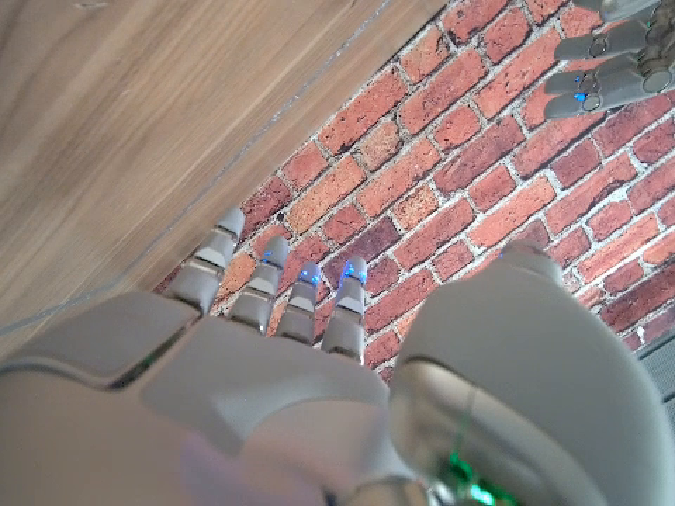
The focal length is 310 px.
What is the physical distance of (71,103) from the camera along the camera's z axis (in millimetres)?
144

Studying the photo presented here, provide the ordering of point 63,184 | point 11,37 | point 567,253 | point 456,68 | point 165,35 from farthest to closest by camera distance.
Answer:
point 567,253
point 456,68
point 63,184
point 165,35
point 11,37

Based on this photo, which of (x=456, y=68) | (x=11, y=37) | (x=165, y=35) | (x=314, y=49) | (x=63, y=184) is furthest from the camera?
(x=456, y=68)

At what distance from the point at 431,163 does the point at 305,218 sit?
0.899ft

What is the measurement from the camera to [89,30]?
0.12 metres

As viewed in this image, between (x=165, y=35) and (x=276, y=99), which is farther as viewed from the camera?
(x=276, y=99)

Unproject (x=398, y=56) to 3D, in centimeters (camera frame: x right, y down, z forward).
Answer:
(11.3, -34.1, 60.9)

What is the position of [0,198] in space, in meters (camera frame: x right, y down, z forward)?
(-0.176, -0.026, 0.155)

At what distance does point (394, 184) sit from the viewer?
2.140ft

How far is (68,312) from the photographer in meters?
0.37

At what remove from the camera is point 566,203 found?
67.4 cm

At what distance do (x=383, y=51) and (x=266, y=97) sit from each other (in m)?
0.31

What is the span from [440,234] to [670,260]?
1.675 feet

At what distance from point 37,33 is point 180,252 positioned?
513mm

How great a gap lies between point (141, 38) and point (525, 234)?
0.73 metres

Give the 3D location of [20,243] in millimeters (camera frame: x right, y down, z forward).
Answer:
(-211, -6, 197)

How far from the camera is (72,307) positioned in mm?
369

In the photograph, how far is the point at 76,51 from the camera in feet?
0.42

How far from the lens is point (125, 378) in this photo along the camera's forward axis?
0.174 ft

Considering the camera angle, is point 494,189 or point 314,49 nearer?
point 314,49

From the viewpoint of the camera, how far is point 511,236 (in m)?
0.69

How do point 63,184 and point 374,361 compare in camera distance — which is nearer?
point 63,184

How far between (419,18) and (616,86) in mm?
415
